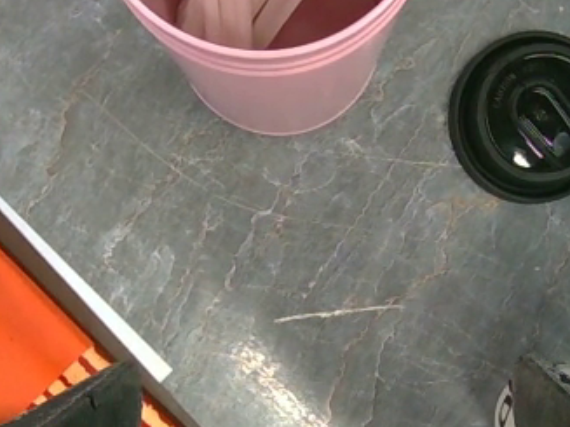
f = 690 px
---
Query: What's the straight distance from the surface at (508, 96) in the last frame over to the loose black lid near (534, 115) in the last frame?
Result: roughly 0.7 inches
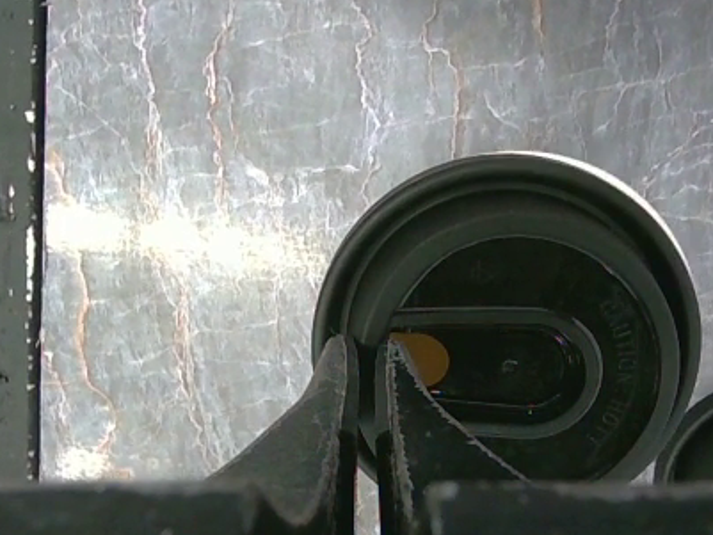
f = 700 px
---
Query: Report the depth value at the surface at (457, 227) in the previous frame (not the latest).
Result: roughly 14.3 inches
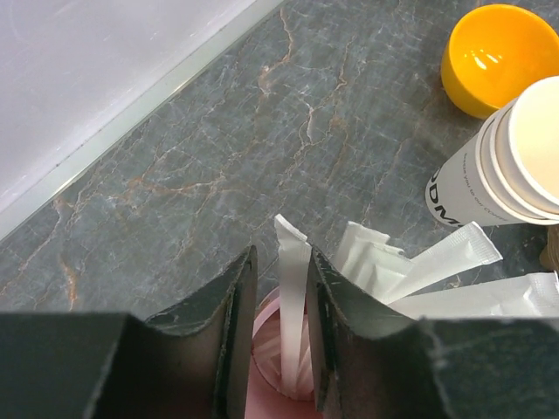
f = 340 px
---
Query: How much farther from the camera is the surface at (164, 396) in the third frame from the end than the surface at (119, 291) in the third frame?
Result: 2.2 inches
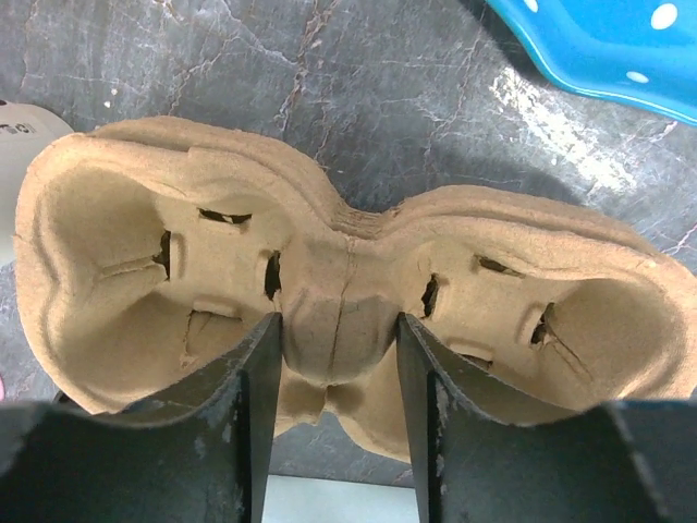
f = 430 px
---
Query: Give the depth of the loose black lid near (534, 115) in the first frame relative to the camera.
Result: roughly 13.6 inches
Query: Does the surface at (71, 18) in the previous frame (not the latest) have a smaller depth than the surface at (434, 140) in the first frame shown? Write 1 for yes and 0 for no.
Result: 1
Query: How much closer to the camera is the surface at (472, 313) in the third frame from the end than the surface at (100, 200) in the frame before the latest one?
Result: 6.7 inches
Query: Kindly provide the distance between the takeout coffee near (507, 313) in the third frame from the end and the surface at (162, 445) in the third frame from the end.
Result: roughly 8.0 inches
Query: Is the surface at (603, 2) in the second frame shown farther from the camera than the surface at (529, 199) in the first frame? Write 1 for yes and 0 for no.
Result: 0
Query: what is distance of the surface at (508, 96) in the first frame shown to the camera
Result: roughly 13.7 inches
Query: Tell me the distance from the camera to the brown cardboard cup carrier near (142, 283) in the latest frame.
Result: roughly 6.5 inches
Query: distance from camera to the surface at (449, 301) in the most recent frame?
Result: roughly 6.5 inches
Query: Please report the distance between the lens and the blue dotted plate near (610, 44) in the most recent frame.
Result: roughly 5.4 inches
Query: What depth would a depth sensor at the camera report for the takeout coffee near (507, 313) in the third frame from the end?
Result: roughly 6.1 inches
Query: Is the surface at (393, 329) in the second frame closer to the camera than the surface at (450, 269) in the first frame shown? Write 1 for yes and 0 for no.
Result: 1
